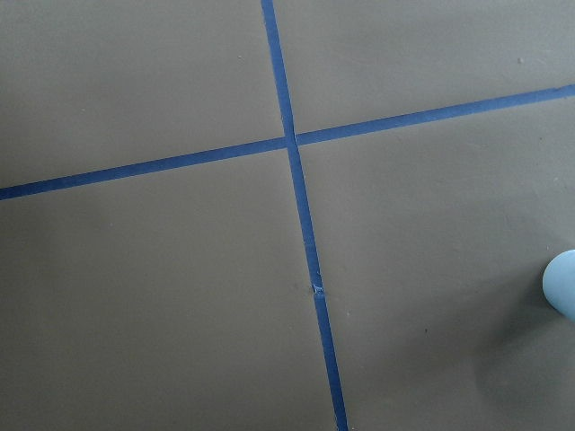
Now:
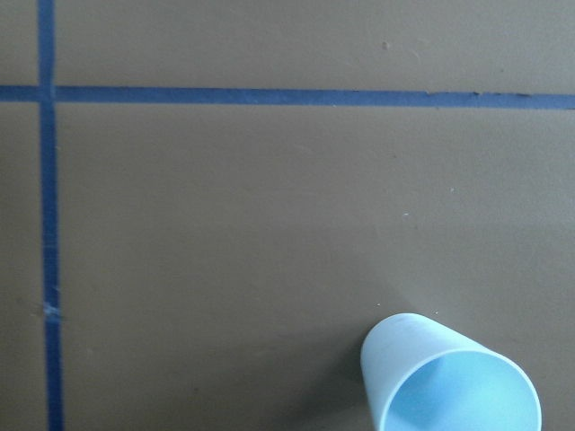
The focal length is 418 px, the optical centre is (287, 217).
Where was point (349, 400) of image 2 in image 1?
[538, 321]
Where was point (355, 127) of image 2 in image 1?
[508, 123]
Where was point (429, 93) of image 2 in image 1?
[557, 88]
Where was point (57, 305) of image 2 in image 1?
[321, 285]
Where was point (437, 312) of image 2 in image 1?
out of view
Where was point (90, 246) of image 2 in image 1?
[336, 240]
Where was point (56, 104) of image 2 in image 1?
[298, 147]
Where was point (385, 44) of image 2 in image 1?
[519, 60]
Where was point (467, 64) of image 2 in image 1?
out of view
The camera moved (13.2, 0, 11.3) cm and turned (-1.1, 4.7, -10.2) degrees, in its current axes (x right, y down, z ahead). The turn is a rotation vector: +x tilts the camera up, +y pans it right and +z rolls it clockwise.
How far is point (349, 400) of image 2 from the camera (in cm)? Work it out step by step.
In image 1: (538, 321)
Lens distortion: small
Corrected for the turn = (538, 321) rotated by (1.1, -4.7, 10.2) degrees = (472, 346)
Disparity in x = 472 - 349 = 123 px
Pixels from centre = 472 - 287 = 185 px
Depth = (focal length * move right - pixels from centre * move ahead) / disparity = (418 * 13.2 - 185 * 11.3) / 123 = (5517.6 - 2090.5) / 123 = 3427.1 / 123 = 27.9 cm
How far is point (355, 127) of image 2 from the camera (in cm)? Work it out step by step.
In image 1: (508, 123)
Lens distortion: small
Corrected for the turn = (508, 123) rotated by (1.1, -4.7, 10.2) degrees = (480, 155)
Disparity in x = 480 - 355 = 125 px
Pixels from centre = 480 - 287 = 193 px
Depth = (focal length * move right - pixels from centre * move ahead) / disparity = (418 * 13.2 - 193 * 11.3) / 125 = (5517.6 - 2180.9) / 125 = 3336.7 / 125 = 26.7 cm
